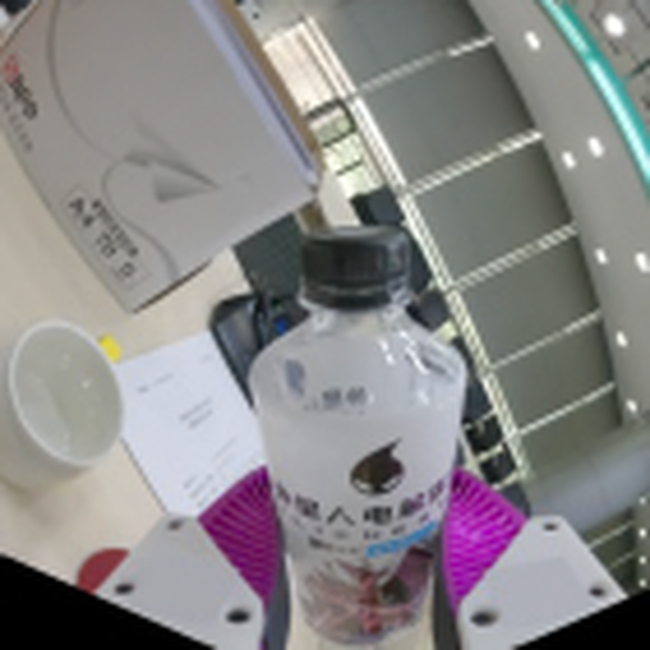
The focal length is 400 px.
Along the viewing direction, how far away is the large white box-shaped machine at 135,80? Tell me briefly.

About 0.23 meters from the camera.

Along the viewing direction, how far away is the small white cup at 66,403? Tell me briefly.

About 0.23 meters from the camera.

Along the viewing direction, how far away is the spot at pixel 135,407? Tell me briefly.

About 0.33 meters from the camera.

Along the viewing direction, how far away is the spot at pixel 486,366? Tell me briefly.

About 5.34 meters from the camera.

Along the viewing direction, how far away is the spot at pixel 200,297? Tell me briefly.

About 0.51 meters from the camera.

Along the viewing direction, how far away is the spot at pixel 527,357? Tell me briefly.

About 5.21 meters from the camera.

